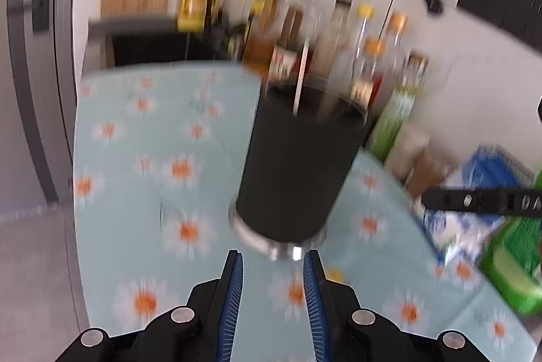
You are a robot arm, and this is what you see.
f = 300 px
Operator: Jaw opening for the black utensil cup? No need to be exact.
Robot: approx. 0.10 metres
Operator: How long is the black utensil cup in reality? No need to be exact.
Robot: approx. 0.18 metres
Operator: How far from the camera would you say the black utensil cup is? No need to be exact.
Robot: approx. 0.25 metres
